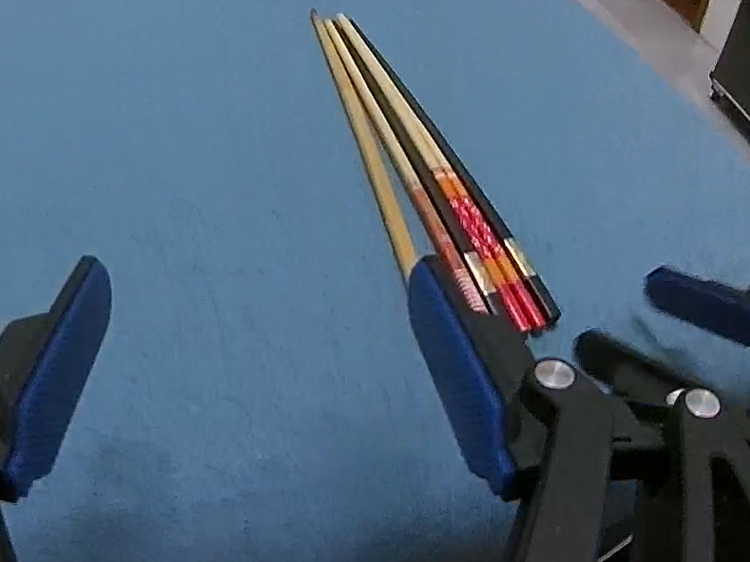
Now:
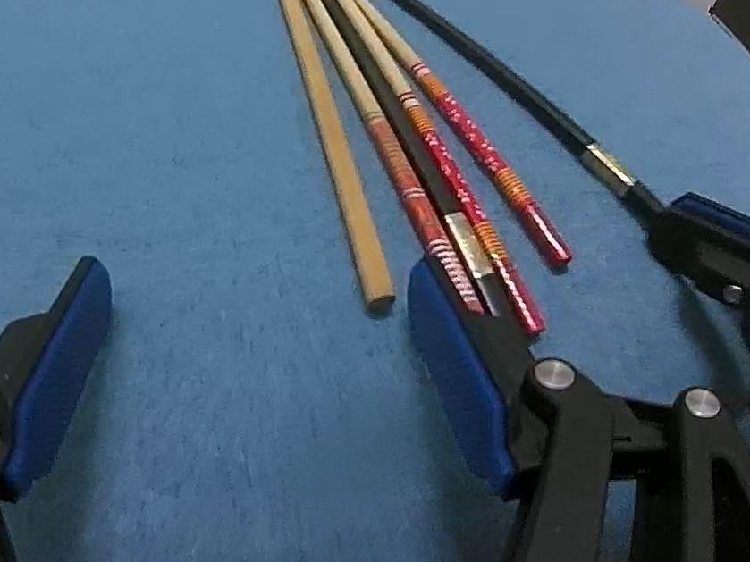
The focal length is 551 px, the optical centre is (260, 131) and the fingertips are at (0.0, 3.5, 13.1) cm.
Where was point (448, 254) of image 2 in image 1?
[465, 279]
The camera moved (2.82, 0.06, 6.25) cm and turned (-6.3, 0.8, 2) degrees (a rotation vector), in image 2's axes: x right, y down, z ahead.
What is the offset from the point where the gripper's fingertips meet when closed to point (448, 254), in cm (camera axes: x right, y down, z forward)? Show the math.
In image 1: (465, 279)
Lens distortion: too large to triangulate
Depth ~ 13.2 cm
Right of the camera ~ 4.8 cm
Down from the camera ~ 3.1 cm
Offset = (right, down, depth) - fingertips = (4.8, 3.1, 13.2) - (0.0, 3.5, 13.1) = (4.8, -0.4, 0.1) cm
Would the fingertips close on that exact spot? maybe
